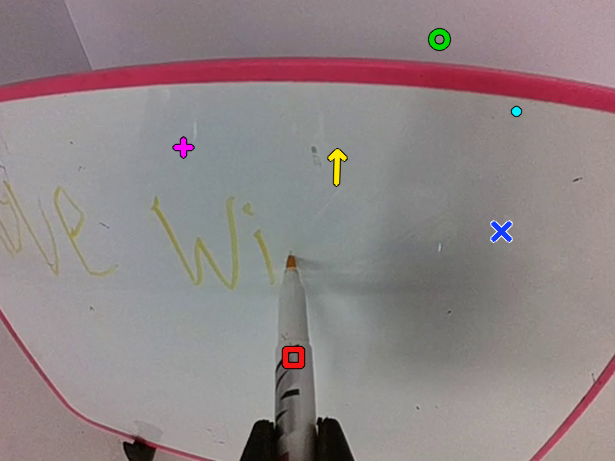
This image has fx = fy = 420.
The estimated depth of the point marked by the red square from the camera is 106 mm.
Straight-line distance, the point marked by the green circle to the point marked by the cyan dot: 381 mm.
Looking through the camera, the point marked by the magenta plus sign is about 122 mm away.
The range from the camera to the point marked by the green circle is 417 mm.
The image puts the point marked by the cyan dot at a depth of 95 mm.
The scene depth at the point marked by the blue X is 117 mm.
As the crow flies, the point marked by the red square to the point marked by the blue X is 71 mm.
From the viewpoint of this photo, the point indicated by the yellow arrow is 113 mm away.
